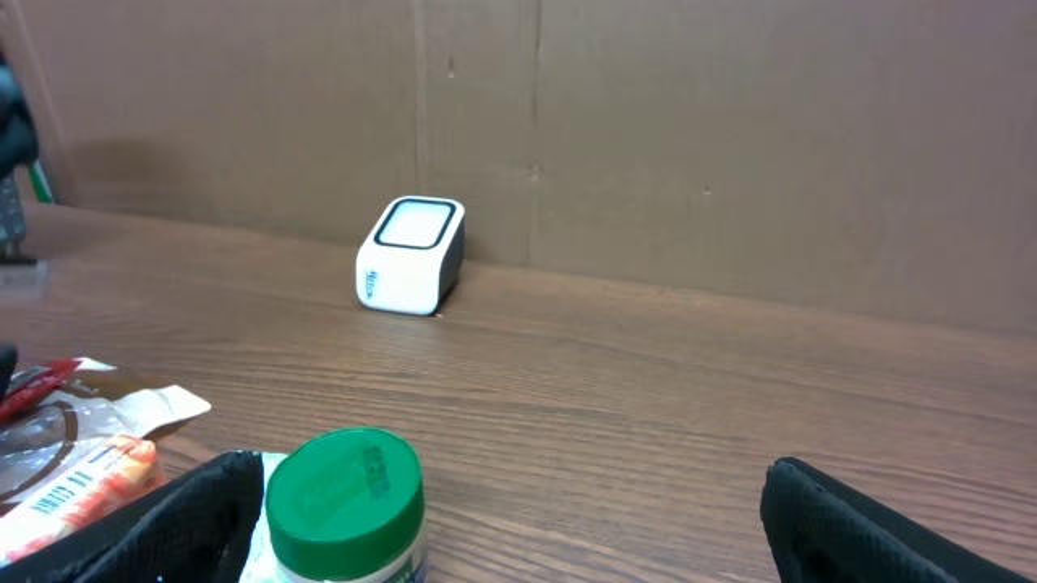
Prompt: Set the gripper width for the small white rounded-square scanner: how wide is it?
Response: Something like 104mm.

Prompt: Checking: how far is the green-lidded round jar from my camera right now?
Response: Approximately 224mm.

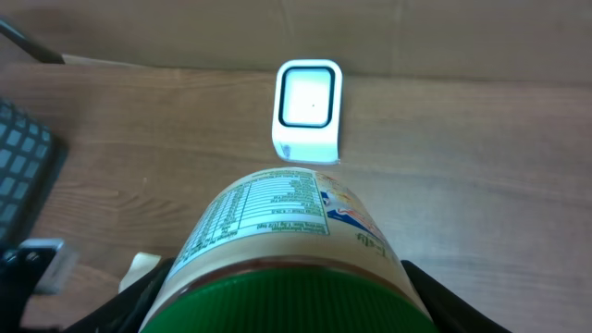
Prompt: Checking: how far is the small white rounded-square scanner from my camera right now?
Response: Approximately 387mm.

